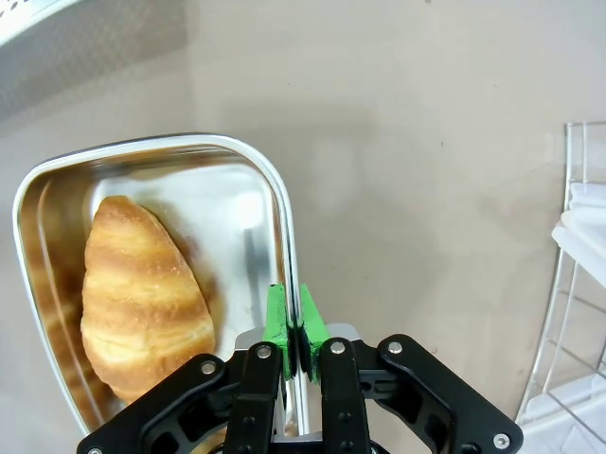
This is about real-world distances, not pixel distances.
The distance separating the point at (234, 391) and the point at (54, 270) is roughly 12.6 centimetres.
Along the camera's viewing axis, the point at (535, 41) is 16.8 centimetres out.
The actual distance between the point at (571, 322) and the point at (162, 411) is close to 26.9 centimetres.
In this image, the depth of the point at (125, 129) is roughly 16.5 centimetres.
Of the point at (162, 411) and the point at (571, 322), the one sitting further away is the point at (571, 322).
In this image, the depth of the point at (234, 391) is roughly 9.3 centimetres.
